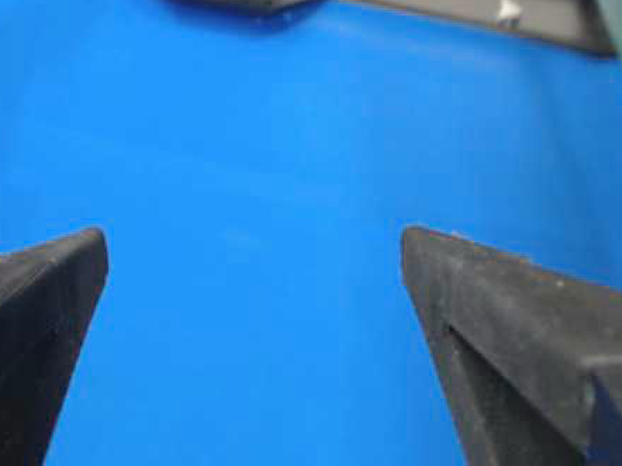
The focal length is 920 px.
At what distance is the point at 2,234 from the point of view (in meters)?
0.495

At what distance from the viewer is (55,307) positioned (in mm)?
129

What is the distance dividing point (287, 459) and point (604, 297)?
1.151ft

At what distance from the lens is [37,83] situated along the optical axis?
1.958 feet

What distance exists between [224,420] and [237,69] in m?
0.306

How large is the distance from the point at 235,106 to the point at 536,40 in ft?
1.048

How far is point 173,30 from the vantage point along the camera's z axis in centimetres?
68.5

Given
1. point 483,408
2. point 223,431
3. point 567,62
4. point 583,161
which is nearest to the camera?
point 483,408

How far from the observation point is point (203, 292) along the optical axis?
0.504 meters

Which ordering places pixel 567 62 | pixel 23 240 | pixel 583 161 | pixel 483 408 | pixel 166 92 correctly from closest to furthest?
1. pixel 483 408
2. pixel 23 240
3. pixel 166 92
4. pixel 583 161
5. pixel 567 62

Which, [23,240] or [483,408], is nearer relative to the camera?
[483,408]

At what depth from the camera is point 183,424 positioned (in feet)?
1.446

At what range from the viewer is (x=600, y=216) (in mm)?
654

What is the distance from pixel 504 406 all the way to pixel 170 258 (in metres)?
0.404

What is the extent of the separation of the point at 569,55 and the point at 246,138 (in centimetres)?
34.8

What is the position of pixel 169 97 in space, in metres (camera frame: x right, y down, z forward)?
(-0.097, -0.093, 0.623)

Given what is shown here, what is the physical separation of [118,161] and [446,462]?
26.4 cm

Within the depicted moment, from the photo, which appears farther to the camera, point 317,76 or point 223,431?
point 317,76

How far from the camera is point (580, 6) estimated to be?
889 mm

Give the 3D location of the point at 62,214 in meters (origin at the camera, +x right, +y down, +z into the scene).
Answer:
(-0.142, -0.010, 0.518)

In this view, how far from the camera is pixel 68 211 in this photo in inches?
20.47

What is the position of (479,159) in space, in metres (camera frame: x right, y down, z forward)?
(0.121, -0.053, 0.664)

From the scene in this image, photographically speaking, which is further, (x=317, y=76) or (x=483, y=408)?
(x=317, y=76)
